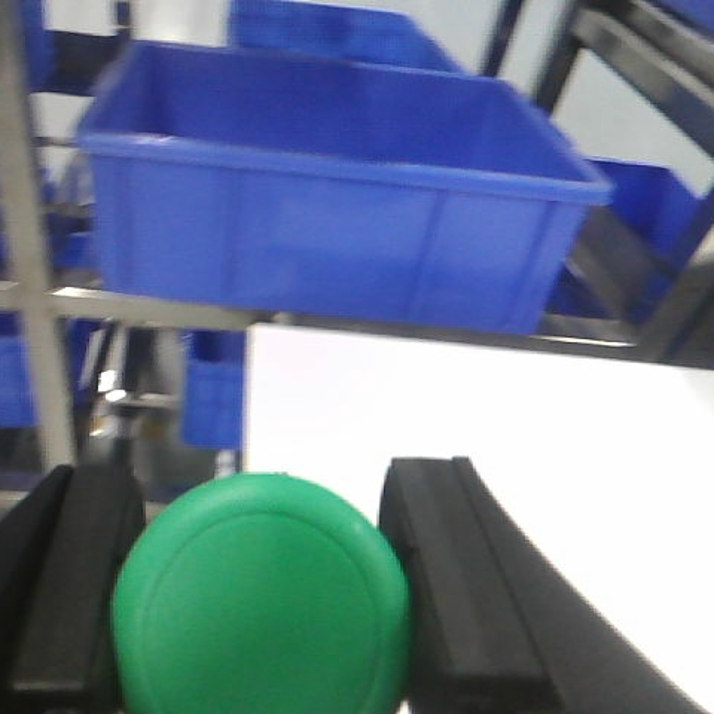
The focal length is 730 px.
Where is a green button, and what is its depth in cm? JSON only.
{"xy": [262, 594], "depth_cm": 9.2}
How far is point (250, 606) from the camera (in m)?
0.092
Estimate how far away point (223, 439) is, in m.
1.149
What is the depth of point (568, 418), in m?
0.627
